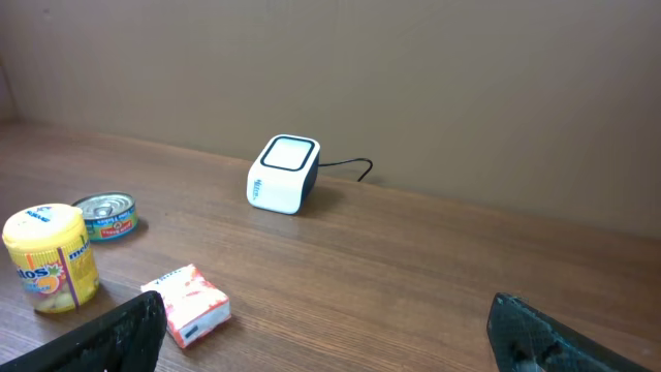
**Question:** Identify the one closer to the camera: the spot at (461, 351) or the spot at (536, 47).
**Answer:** Pretty sure it's the spot at (461, 351).

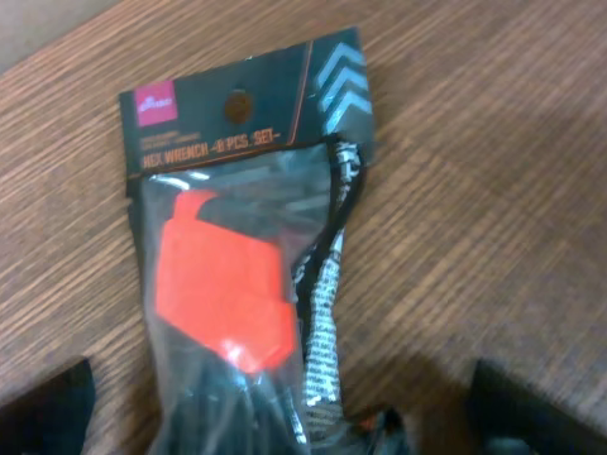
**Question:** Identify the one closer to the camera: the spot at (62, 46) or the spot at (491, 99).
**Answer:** Pretty sure it's the spot at (491, 99).

